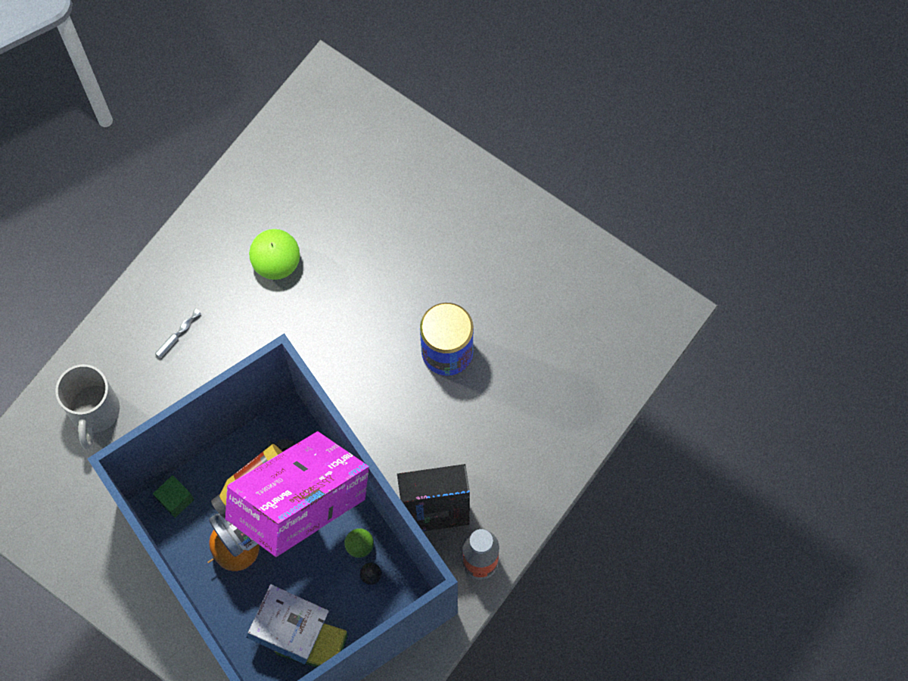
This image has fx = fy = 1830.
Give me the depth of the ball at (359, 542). Looks like 8.2 feet.
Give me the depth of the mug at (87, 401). Looks like 8.5 feet.
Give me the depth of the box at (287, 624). Looks like 8.0 feet.
